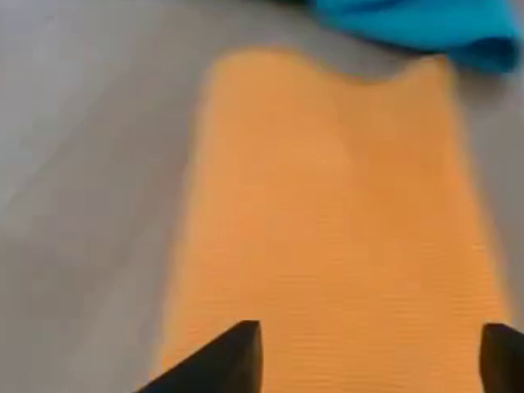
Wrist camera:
Projected onto the approach axis, the distance from the fingertips to the teal-blue microfiber towel seen at column 443, row 16 comes to 226 millimeters.
With respect to the fingers, the teal-blue microfiber towel seen at column 443, row 16 is located on the right.
The lateral offset of the orange towel seen at column 333, row 248 from the gripper fingertips is 6 millimeters to the left.
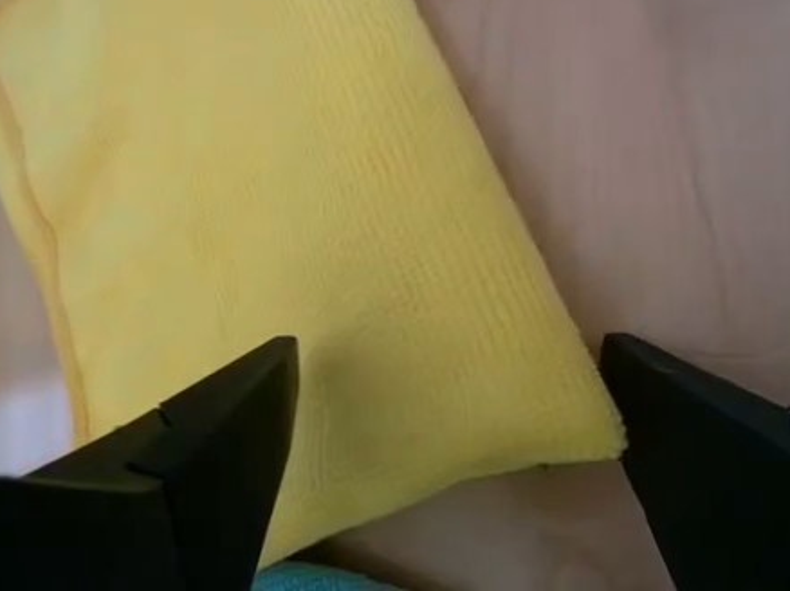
Projected onto the approach axis, the distance from the fingertips to the yellow cloth seen at column 253, row 188 comes to 41 millimeters.
With respect to the fingers, the yellow cloth seen at column 253, row 188 is located on the left.
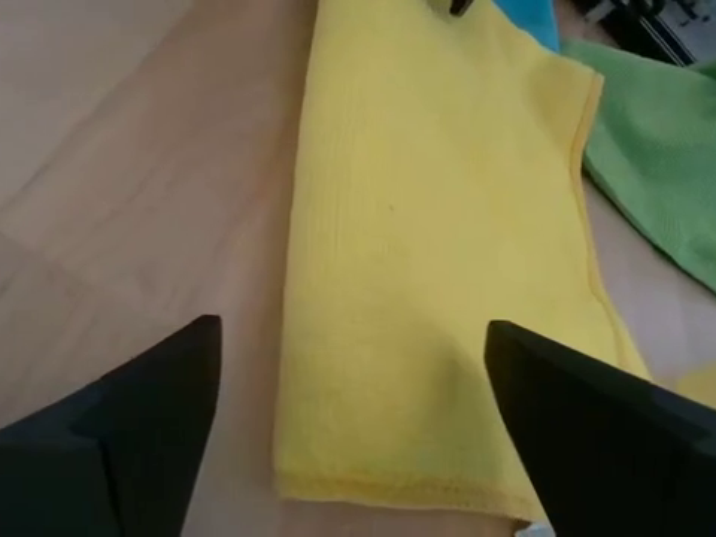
Projected onto the approach axis, the distance from the fingertips to the yellow towel seen at column 440, row 245 comes to 29 millimeters.
With respect to the fingers, the green towel seen at column 682, row 142 is located on the right.
